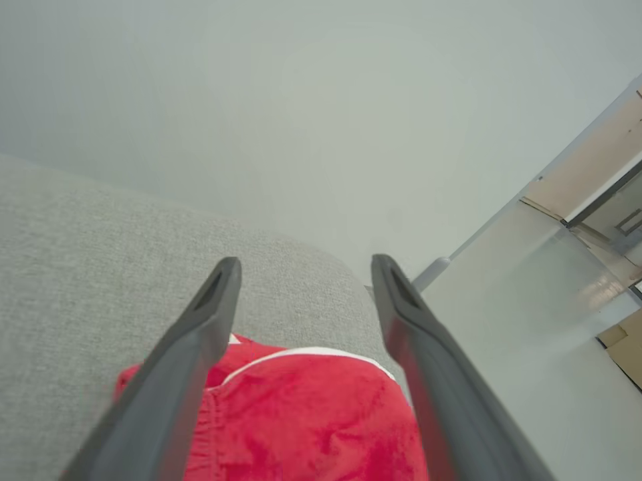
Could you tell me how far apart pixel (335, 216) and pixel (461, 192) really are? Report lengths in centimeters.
29.4 centimeters.
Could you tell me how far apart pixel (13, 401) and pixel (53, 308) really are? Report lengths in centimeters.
4.9 centimeters.
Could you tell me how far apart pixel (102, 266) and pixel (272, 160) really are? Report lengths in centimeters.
43.7 centimeters.
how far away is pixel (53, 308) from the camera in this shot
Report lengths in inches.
6.3 inches.
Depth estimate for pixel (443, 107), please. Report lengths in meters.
0.607 meters.
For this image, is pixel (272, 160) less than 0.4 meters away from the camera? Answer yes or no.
No.
